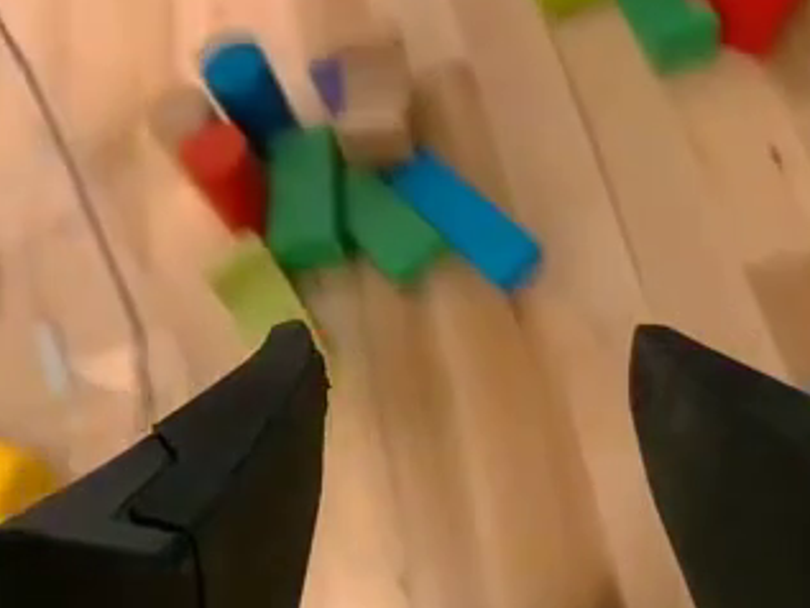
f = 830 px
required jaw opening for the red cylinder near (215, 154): 2.7 cm
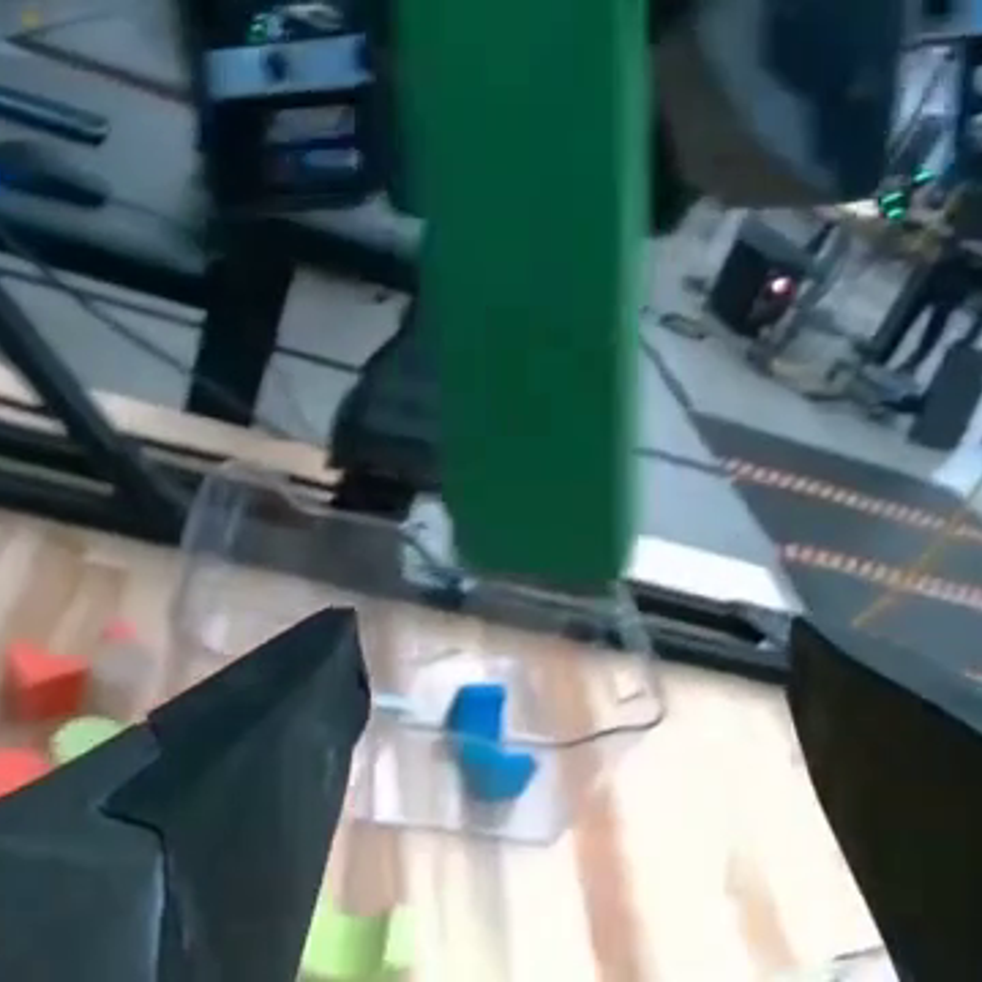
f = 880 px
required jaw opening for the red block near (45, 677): 3.6 cm
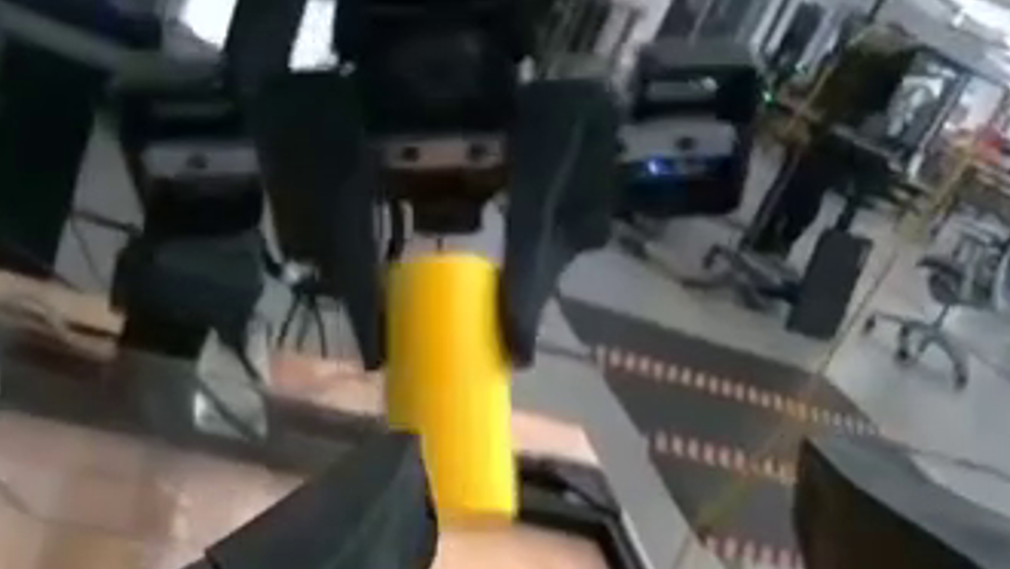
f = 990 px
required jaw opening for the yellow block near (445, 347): 2.8 cm
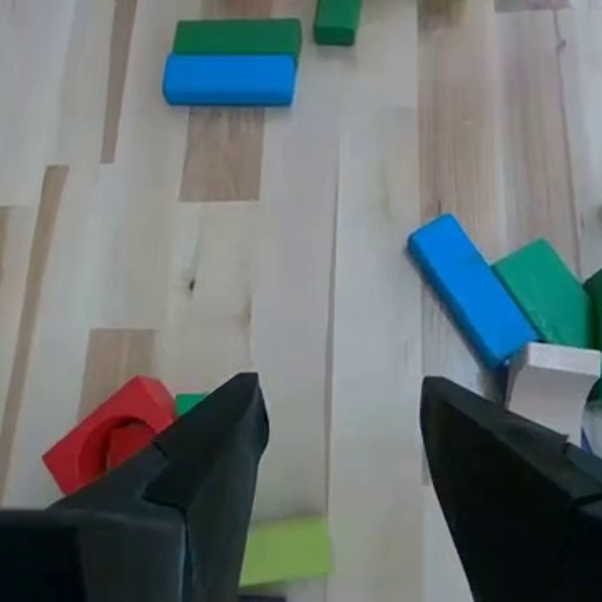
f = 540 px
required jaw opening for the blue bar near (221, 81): 2.8 cm
